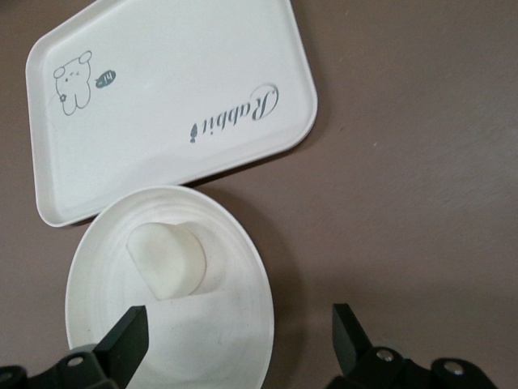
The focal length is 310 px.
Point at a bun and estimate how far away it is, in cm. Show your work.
Pixel: (168, 258)
Endpoints: (147, 224), (191, 292)
Size in pixels = √((191 - 147)² + (292 - 224)²) = 81 px
Real size ≈ 6.2 cm
Depth = focal length · real size / size in pixels = 310 · 6.2 / 81 = 23.7 cm
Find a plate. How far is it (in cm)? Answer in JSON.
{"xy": [97, 275], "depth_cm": 28.5}
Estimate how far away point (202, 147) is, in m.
0.264
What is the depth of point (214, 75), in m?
0.269
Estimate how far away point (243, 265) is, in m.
0.229
